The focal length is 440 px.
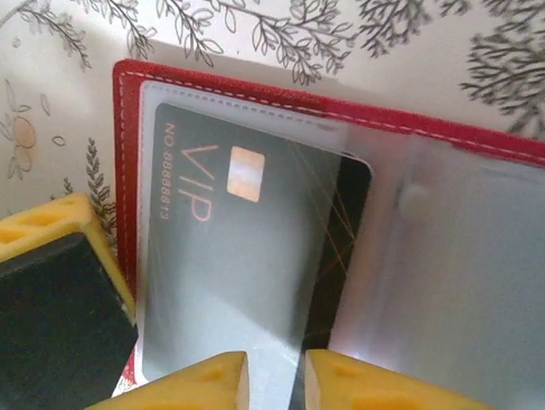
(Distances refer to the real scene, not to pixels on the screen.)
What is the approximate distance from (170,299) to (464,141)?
92 mm

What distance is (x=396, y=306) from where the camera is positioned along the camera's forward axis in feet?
0.31

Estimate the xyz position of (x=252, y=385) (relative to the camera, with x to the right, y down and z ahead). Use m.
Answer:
(-0.006, 0.051, 0.122)

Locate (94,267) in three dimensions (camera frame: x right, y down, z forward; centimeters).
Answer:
(-4.5, 1.6, 11.0)

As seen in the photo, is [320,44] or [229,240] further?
[229,240]

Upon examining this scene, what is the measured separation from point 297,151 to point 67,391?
8.2 cm

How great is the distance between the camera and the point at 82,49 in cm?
12.6

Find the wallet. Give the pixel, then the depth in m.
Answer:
(246, 86), 0.100 m

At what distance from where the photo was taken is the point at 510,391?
0.09 metres

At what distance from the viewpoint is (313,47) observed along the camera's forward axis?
90 millimetres

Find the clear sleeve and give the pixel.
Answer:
(168,193)

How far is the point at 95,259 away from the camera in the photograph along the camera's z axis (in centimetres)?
11.1

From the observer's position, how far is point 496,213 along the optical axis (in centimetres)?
8.1

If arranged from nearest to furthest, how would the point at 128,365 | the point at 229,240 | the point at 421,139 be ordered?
the point at 421,139 < the point at 229,240 < the point at 128,365

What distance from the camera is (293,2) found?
3.55 inches

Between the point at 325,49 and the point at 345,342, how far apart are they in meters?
0.07

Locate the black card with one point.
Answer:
(235, 260)

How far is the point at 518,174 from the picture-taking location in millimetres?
77

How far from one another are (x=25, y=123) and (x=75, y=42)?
0.04 m

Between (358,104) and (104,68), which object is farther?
(104,68)
